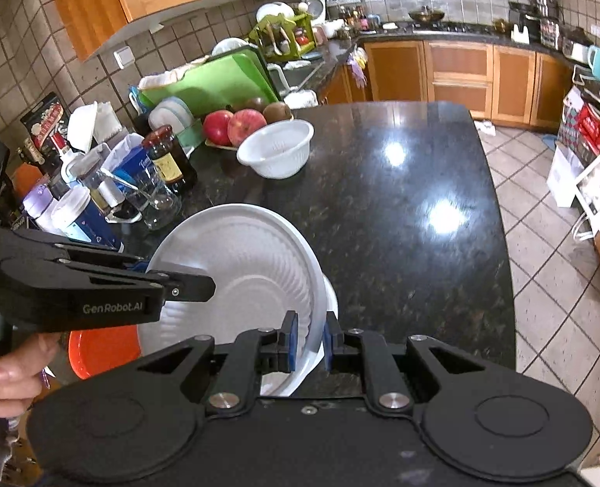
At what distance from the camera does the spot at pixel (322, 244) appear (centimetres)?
around 36.6 cm
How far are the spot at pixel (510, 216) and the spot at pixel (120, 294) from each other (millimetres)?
around 1977 mm
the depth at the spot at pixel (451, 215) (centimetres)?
around 33.8 cm
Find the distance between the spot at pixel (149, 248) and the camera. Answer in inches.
around 18.4 in
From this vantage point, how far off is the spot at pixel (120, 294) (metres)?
around 0.119 m
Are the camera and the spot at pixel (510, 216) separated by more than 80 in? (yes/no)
no
